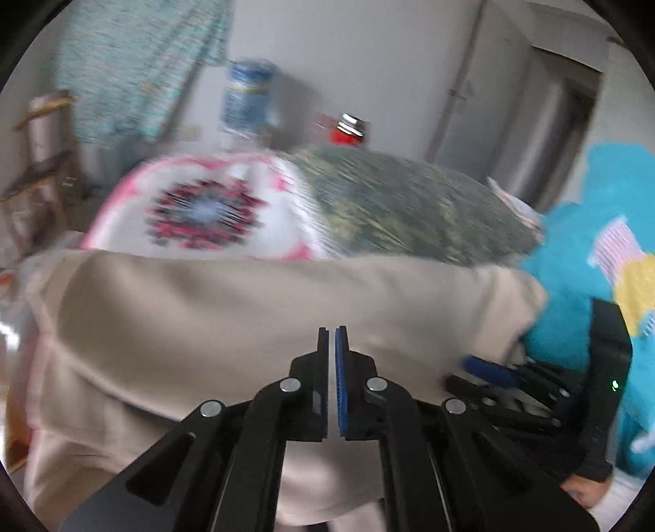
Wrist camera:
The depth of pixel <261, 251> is 0.23m.
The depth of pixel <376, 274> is 0.19m.
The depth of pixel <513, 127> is 1.67m.
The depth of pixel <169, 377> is 0.11m.
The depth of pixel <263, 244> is 0.24m.
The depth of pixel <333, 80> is 1.21m.
